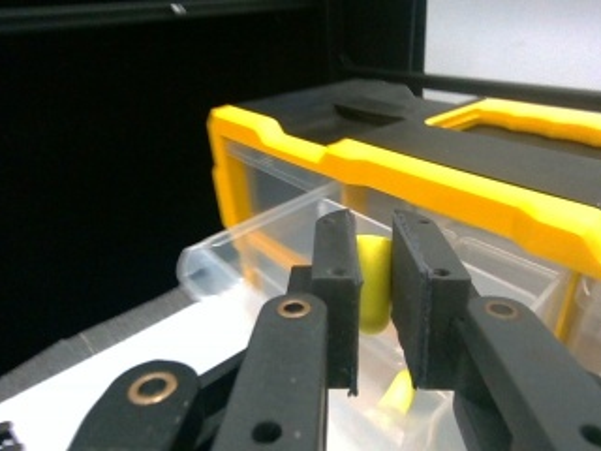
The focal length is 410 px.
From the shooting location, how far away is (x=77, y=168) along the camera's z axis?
108.0cm

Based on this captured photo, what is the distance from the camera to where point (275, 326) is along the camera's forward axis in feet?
0.230

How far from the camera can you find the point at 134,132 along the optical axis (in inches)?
44.02

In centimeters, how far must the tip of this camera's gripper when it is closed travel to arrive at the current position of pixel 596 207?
8.9

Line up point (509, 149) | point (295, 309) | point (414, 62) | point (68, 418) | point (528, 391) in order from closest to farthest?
point (528, 391) < point (295, 309) < point (509, 149) < point (68, 418) < point (414, 62)

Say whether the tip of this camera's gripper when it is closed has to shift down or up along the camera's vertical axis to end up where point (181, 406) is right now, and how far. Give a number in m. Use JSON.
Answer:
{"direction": "down", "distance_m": 0.019}

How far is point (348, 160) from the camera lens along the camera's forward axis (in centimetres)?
20.5

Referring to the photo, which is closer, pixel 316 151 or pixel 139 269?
pixel 316 151

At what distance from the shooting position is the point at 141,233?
1.245 m

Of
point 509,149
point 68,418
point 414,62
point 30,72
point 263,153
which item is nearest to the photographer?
point 509,149

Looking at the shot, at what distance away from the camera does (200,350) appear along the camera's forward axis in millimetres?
534

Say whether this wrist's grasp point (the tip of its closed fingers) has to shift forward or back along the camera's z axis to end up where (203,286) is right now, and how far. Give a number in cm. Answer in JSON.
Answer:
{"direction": "forward", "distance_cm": 5.3}

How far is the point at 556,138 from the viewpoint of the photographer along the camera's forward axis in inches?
9.70

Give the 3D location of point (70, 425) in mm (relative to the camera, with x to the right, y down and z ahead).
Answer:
(-247, 217, 462)

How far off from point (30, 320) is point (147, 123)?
2.126ft

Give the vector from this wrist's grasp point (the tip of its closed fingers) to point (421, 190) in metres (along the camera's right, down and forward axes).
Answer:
(0.035, -0.022, 0.067)

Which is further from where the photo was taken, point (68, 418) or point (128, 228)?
point (128, 228)

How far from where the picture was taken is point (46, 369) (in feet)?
4.571

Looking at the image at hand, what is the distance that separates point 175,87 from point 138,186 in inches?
11.58

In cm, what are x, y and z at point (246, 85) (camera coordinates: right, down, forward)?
(-15.5, -41.4, 122.4)

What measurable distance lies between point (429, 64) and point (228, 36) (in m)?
0.630

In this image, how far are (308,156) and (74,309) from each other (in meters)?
1.260

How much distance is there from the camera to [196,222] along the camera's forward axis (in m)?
1.319

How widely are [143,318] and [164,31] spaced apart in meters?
0.885

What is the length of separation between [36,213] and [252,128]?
1.021 meters

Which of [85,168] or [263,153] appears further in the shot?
[85,168]

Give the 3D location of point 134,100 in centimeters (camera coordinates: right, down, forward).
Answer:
(-42.4, -32.1, 108.6)
